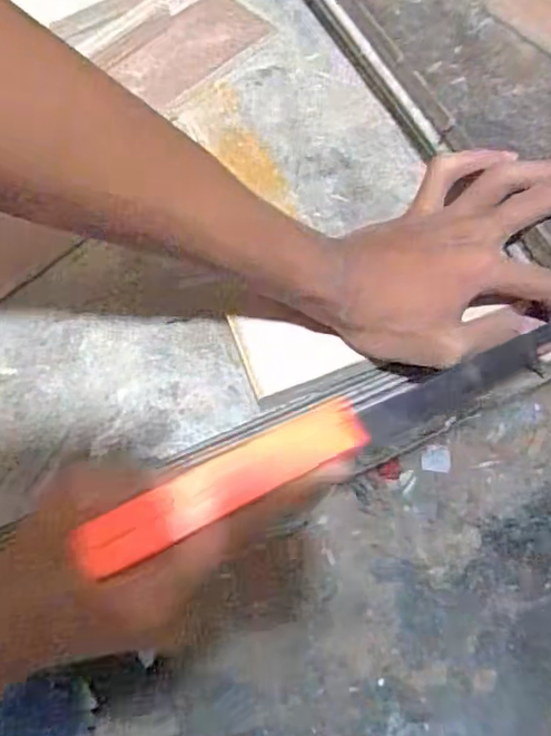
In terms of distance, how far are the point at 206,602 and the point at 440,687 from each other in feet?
1.25

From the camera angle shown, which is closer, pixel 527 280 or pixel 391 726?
pixel 527 280

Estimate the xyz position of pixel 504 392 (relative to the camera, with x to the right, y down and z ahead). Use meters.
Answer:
(0.239, 0.025, 0.698)

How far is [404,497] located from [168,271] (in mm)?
806

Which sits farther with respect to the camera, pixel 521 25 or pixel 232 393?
pixel 521 25

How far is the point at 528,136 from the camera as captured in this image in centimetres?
39.6

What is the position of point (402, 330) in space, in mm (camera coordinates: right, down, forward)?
(67, -20, 354)

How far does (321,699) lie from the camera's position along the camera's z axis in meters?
1.04

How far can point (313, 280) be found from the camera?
1.058 ft

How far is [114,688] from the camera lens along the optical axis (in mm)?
1045

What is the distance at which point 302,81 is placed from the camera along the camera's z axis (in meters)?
0.50

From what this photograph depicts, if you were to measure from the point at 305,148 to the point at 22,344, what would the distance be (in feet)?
0.76

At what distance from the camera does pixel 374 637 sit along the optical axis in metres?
1.07

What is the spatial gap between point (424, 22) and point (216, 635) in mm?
929

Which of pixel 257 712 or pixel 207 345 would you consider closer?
pixel 207 345

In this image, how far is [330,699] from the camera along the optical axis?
103.5 centimetres

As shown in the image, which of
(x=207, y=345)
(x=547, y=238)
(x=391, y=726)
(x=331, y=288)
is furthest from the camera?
(x=391, y=726)

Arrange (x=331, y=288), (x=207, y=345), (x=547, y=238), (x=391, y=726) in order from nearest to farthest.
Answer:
(x=331, y=288)
(x=547, y=238)
(x=207, y=345)
(x=391, y=726)

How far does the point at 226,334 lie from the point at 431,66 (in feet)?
0.72

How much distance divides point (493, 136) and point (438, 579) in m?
0.86

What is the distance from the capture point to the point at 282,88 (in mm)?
500

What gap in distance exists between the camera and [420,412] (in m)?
0.68

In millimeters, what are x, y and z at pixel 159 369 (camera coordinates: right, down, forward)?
(-68, 0, 404)
